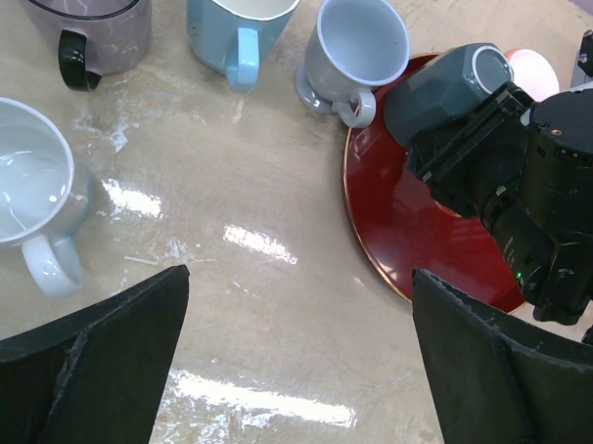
Trading the positions of the grey-blue mug seen at x=357, y=48 and the white mug seen at x=34, y=190, which of them, the grey-blue mug seen at x=357, y=48 or the white mug seen at x=34, y=190, moves to the right?

the white mug

Should a stitched panorama frame go on the left or right edge to reveal more space on the grey-blue mug seen at x=357, y=48's side of the gripper?

right

Does moving the plate seen at x=411, y=229 to the image centre require decreasing its x-coordinate?

yes

Pushing the plate seen at x=411, y=229 rightward: does that bring it nearer the image centre?

no

Scanning the photo bottom row first and moving up, which gets encountered later, the grey-blue mug seen at x=357, y=48 or the white mug seen at x=34, y=190?

the grey-blue mug

Were the light blue mug seen at x=240, y=14 moved across to the gripper's other side, would it appear left of the gripper in the image?

no

